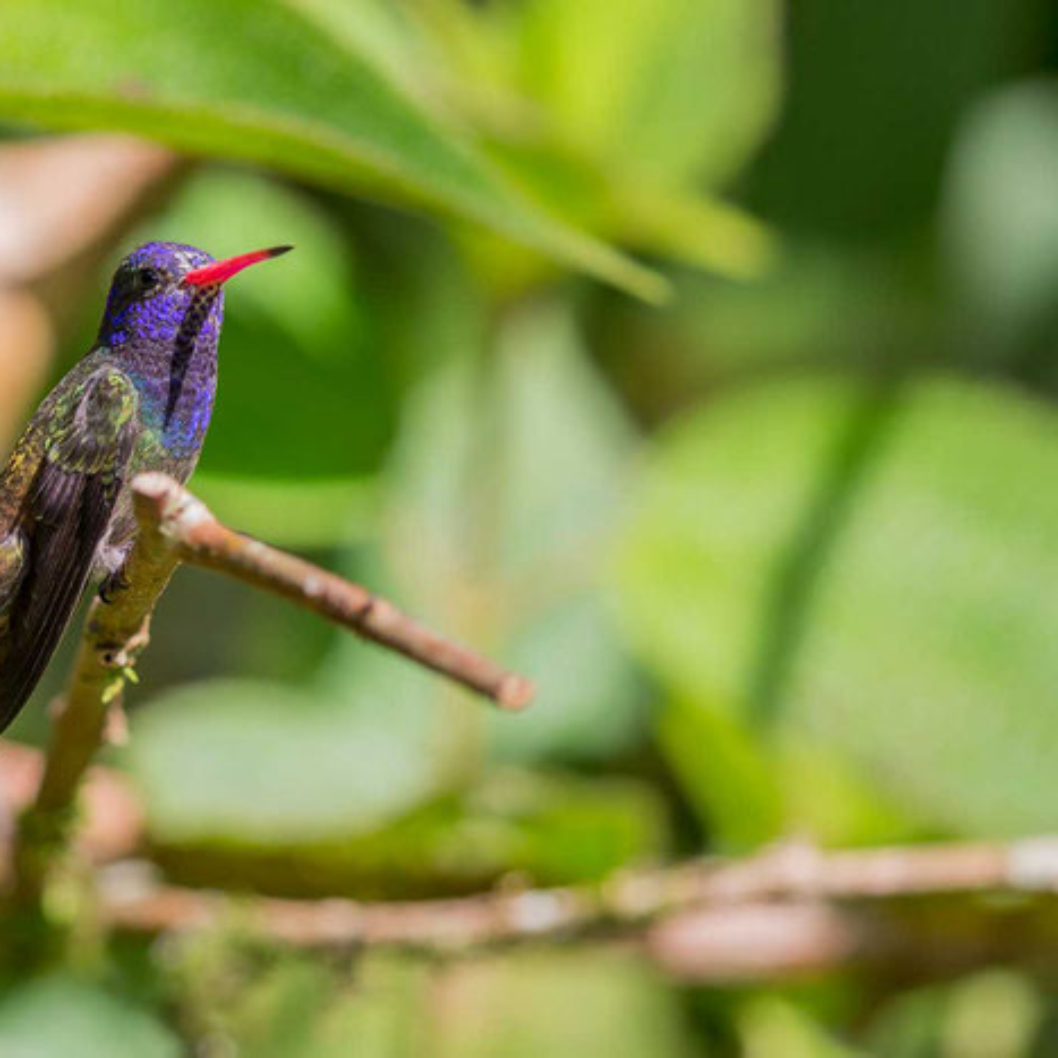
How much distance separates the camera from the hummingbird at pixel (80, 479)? 34.1 centimeters
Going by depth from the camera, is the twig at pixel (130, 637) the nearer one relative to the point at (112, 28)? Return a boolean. true
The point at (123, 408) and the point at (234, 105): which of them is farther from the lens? the point at (234, 105)
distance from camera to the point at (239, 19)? 43.6 centimeters
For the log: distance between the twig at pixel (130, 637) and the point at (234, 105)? 11.8 centimeters
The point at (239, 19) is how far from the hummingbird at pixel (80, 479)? 12.3 centimeters
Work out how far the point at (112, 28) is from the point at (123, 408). 11.6 centimeters
